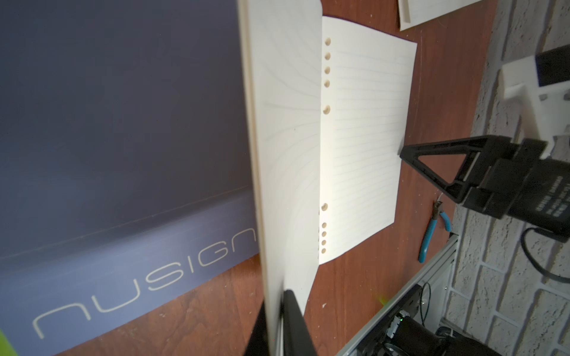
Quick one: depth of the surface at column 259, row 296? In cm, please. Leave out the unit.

18.1

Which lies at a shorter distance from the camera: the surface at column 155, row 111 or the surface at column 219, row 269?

surface at column 155, row 111

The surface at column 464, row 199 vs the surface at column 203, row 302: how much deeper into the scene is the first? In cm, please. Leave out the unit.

4.5

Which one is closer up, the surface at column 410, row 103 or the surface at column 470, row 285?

surface at column 410, row 103

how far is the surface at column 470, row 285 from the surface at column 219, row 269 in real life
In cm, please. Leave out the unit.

67.5

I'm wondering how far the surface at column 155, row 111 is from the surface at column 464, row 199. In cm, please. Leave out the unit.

26.9

